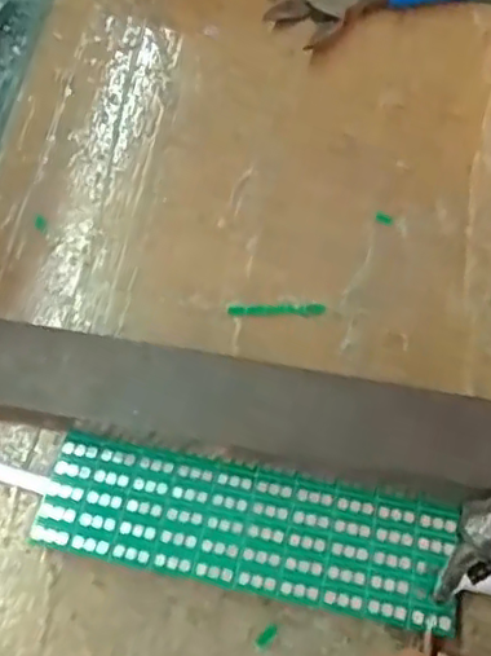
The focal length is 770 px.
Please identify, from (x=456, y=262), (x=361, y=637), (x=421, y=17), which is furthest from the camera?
(x=421, y=17)

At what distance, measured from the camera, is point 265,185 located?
11.61 inches

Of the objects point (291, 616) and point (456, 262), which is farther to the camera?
point (456, 262)

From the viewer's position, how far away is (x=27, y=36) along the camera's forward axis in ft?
1.066

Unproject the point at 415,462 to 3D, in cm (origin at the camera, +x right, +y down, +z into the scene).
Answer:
(5.3, 4.1, 24.5)

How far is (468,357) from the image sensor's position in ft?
0.888

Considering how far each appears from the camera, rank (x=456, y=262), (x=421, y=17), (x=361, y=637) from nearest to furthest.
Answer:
(x=361, y=637), (x=456, y=262), (x=421, y=17)

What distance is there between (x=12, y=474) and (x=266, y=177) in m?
0.140

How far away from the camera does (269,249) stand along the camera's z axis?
0.939ft

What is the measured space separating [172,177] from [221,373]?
0.276ft

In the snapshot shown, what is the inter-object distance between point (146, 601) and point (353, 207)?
0.154 m

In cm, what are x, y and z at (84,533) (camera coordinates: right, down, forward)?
(-5.0, 6.3, 24.7)

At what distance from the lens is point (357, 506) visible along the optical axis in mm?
251

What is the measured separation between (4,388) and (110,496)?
0.158 feet

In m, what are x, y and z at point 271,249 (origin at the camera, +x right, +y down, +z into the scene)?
(0.010, -0.030, 0.286)

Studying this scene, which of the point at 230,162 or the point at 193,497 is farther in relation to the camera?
the point at 230,162

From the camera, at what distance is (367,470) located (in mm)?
247

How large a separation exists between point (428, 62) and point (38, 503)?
0.225 metres

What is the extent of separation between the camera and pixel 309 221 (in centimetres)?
29.1

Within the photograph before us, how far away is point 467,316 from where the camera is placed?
27.6 centimetres

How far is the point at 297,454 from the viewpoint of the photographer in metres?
0.249

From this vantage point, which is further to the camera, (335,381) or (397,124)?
(397,124)

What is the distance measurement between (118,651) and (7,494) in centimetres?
6.0
